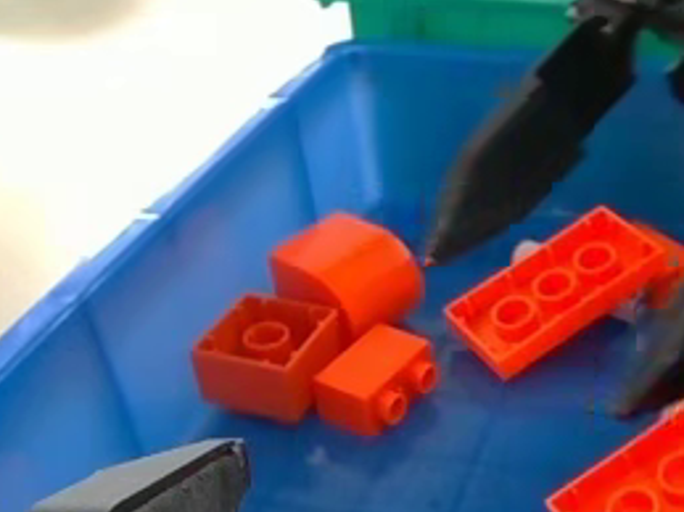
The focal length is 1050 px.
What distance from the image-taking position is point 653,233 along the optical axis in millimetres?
332

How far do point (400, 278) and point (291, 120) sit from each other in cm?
7.1

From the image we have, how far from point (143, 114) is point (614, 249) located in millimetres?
279

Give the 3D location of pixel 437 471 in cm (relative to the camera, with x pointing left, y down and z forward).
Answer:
(-2.5, 5.7, 27.0)

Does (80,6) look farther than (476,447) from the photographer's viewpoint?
Yes

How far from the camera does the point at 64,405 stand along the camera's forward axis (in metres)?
0.245

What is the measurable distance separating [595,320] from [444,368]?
5.1 centimetres

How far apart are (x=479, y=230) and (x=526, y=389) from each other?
55 mm

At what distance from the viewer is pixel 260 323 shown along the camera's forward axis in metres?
0.300

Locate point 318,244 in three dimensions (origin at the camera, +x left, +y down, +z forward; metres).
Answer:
(0.006, -0.003, 0.316)

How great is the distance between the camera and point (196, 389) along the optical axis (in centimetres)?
29.4

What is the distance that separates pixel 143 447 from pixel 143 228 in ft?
0.182

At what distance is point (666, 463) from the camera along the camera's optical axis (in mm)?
234

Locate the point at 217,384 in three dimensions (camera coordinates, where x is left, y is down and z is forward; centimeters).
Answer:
(3.3, 3.5, 29.1)

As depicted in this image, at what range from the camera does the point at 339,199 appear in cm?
37.9

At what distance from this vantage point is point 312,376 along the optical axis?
0.289 meters

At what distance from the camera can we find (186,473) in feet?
0.293

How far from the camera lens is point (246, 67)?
1.837 feet

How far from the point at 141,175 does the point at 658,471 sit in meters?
0.285
